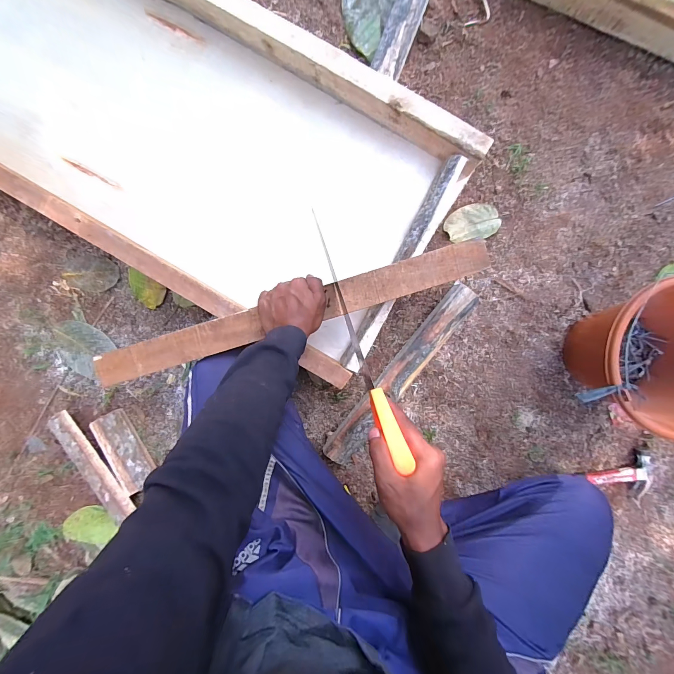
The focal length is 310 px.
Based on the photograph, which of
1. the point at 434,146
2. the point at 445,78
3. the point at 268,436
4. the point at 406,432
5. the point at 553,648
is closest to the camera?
the point at 268,436

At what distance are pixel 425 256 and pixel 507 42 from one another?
496mm

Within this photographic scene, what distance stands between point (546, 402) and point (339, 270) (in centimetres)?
51.5

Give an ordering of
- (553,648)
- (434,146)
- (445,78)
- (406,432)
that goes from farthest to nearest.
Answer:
(445,78)
(434,146)
(553,648)
(406,432)

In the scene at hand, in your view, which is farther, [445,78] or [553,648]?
[445,78]

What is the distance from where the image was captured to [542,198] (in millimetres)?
623

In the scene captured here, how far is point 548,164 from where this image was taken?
0.622 m

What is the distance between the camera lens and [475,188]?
24.55 inches

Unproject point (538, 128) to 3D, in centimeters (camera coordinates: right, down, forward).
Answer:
(40.0, -41.4, 61.5)

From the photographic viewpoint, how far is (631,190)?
24.55 inches

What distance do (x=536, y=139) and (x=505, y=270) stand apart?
0.265 metres

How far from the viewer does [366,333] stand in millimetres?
548

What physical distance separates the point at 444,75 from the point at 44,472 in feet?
3.892

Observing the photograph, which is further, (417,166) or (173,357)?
(417,166)

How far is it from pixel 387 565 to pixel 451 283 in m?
0.492

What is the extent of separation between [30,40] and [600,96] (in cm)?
111.9

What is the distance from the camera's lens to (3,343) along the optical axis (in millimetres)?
659

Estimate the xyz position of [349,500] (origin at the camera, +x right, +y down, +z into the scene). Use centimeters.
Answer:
(1.8, 24.4, 46.1)

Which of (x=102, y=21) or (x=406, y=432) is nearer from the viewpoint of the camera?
(x=406, y=432)

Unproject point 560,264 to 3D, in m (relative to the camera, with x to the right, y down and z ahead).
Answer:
(0.454, -0.148, 0.629)

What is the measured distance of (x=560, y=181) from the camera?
62.2cm

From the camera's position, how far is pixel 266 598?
359 mm

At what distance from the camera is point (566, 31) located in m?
0.604
